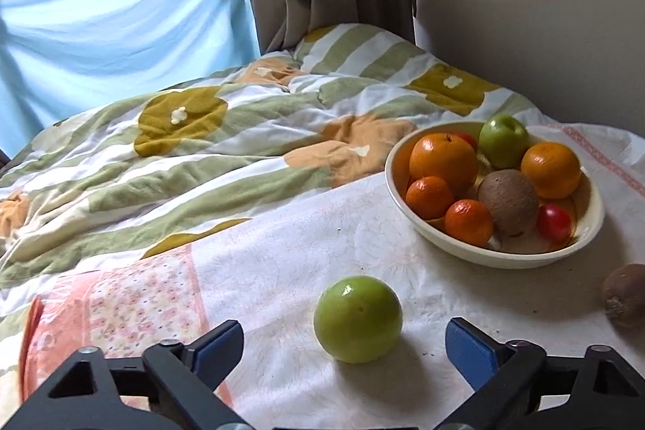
Along the viewing direction, how far away is the green apple @ column 357, row 316? In millimetres, please.

206 mm.

I'm about to grab the green apple @ column 357, row 316. How wide is it? In millimetres, please.

53 mm.

Which is at less depth: the bowl or the flowered quilt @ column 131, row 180?

The bowl.

What is the direct line distance between the flowered quilt @ column 131, row 180 and the green apple @ column 357, row 316? In millimetres, please.

689 mm.

